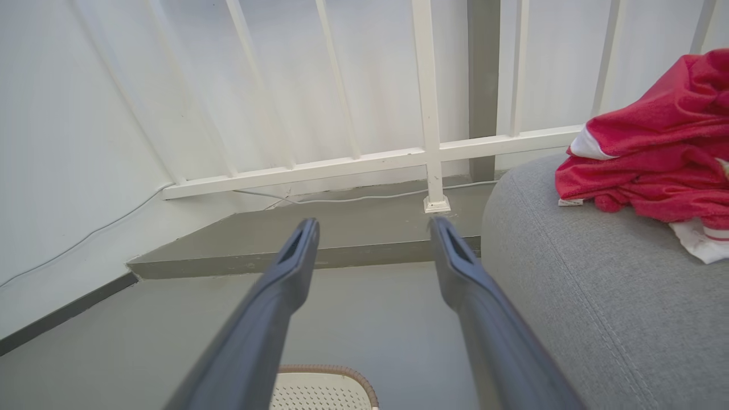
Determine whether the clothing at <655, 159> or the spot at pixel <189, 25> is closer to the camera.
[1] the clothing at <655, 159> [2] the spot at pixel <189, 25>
1
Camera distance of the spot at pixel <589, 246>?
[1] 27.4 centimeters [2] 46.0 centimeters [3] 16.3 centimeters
1
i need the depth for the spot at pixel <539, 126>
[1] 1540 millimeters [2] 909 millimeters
2
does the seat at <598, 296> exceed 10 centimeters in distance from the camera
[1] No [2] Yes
2
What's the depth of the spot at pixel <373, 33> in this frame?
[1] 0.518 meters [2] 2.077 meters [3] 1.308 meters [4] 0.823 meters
4
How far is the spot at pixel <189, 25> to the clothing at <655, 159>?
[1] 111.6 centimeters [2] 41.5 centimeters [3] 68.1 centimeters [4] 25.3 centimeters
1
